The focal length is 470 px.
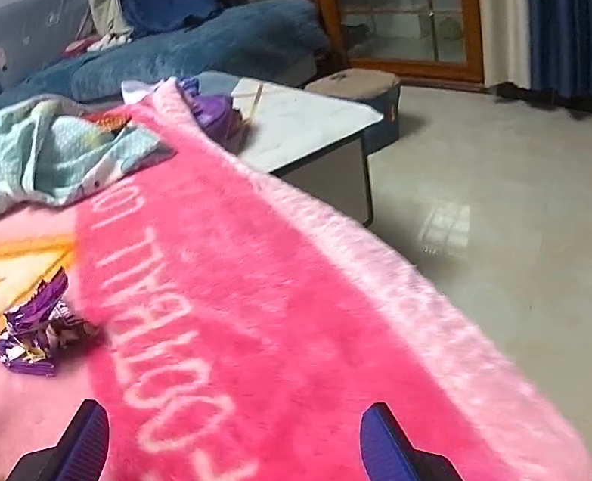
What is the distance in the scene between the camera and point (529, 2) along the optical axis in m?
1.475

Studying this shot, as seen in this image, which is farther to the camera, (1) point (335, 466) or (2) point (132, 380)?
(2) point (132, 380)

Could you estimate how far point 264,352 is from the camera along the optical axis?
241 millimetres

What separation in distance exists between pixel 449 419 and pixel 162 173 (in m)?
0.364

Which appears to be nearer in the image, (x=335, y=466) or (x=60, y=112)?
(x=335, y=466)

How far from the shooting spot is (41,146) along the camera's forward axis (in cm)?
45.0

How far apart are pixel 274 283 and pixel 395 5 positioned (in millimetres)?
2316

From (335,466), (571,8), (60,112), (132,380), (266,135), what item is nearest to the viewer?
(335,466)

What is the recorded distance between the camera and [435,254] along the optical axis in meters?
1.144

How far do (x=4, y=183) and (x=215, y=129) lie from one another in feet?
1.219

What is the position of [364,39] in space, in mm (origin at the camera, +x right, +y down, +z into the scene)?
(399, -1104, 2372)

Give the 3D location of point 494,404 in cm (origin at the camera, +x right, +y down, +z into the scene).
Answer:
(9.2, 7.1, 18.8)

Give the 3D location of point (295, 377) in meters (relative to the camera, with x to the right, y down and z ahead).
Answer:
(0.000, 0.068, 0.224)

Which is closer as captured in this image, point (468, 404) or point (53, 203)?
point (468, 404)

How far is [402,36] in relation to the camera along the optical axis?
2.247m

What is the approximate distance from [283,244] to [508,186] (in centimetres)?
125.7

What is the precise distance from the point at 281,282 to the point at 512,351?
2.533 ft

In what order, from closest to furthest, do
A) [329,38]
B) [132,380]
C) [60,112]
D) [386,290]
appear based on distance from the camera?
[132,380]
[386,290]
[60,112]
[329,38]

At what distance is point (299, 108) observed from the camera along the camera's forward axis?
0.920 metres

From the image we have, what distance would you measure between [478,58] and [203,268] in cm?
210.4

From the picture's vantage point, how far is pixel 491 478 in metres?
0.160

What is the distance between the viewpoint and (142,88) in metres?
0.842

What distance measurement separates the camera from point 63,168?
454 millimetres
